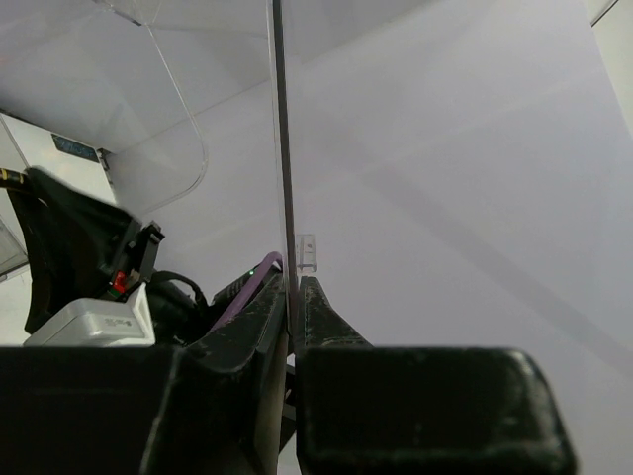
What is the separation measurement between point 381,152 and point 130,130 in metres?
0.50

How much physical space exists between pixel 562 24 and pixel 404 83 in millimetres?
301

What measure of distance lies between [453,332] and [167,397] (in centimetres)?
78.3

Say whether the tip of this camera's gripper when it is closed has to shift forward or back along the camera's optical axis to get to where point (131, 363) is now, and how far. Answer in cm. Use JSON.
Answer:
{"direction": "back", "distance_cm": 11.6}

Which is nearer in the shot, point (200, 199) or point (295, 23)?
point (295, 23)

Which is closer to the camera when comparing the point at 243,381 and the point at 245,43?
the point at 243,381

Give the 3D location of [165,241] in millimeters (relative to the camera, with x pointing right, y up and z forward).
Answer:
(-308, -1, 832)

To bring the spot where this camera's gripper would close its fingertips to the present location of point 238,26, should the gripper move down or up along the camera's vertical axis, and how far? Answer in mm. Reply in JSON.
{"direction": "up", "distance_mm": 354}

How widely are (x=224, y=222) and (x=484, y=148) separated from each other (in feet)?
1.75

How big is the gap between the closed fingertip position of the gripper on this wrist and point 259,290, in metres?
0.14

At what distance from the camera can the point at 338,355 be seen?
34 mm

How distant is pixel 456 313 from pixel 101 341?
673mm

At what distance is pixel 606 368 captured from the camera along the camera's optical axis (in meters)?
0.70

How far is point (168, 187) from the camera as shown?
830mm

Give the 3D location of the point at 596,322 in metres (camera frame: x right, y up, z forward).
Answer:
(0.528, -0.148, 0.704)

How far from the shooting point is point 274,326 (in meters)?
0.09

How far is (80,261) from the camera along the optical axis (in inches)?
10.26

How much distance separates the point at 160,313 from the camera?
0.29 meters

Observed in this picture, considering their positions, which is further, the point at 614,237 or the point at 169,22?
the point at 614,237

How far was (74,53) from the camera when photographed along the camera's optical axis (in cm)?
52.9

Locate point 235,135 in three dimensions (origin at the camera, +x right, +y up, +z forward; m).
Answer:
(-0.152, 0.220, 0.806)

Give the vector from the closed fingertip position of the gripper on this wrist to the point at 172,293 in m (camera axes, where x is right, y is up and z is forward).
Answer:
(-0.100, -0.023, 0.150)

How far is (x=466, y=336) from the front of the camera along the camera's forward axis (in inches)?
29.09

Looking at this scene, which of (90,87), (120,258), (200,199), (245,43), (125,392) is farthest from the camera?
(200,199)

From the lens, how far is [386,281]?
0.76 m

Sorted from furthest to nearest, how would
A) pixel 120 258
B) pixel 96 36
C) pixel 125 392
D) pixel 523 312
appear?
pixel 523 312 > pixel 96 36 > pixel 120 258 > pixel 125 392

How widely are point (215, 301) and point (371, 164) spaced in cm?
53.6
